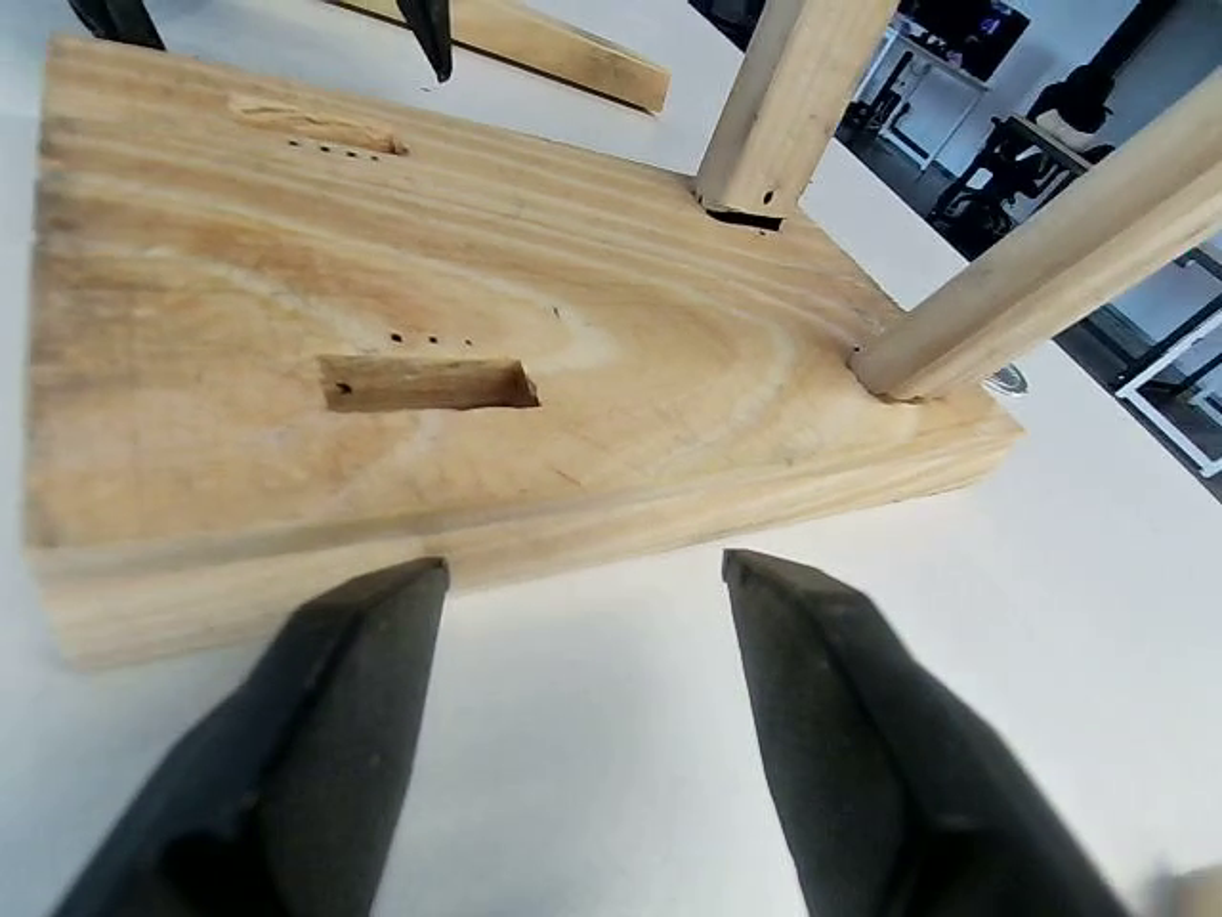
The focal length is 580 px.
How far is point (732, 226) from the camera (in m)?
0.23
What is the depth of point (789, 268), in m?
0.22
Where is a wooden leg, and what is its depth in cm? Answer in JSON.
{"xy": [1083, 256], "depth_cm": 14.3}
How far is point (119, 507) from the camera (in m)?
0.08
